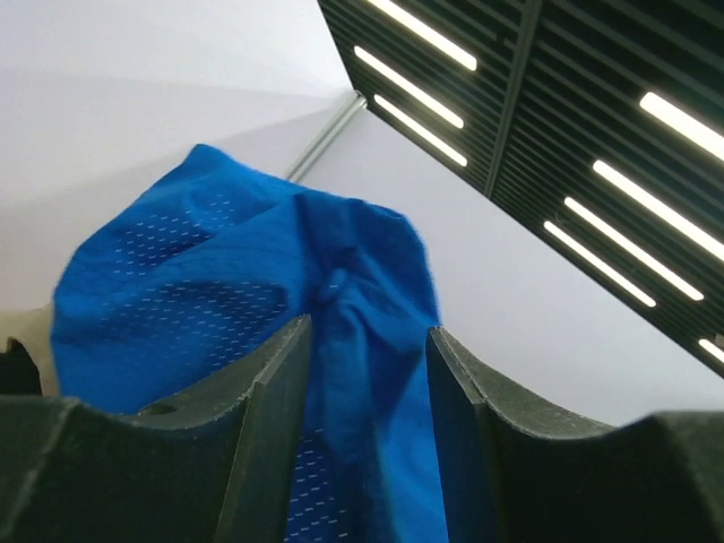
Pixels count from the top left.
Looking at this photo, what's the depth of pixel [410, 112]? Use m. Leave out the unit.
4.223
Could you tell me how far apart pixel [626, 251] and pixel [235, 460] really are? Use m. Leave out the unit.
4.348
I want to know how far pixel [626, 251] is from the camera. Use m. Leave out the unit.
3.787
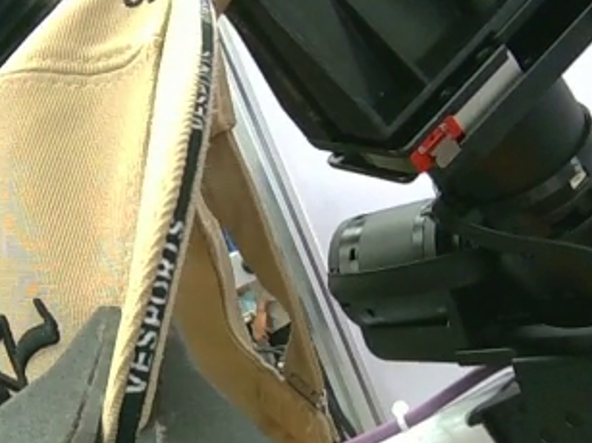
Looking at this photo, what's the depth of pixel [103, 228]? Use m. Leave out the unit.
0.152
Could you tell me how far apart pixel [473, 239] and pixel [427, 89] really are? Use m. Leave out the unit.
0.076
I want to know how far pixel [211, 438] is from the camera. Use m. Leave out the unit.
0.084
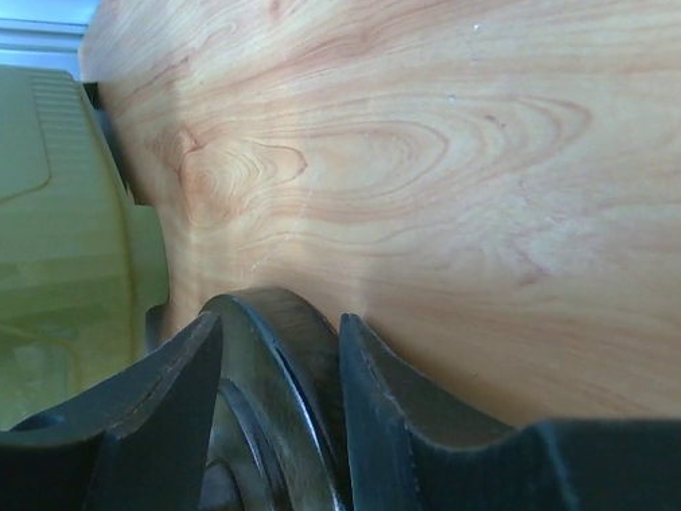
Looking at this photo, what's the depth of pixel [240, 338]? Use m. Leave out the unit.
0.172
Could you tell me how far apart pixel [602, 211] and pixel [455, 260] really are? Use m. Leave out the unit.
0.034
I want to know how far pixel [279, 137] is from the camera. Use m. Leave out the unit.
0.181
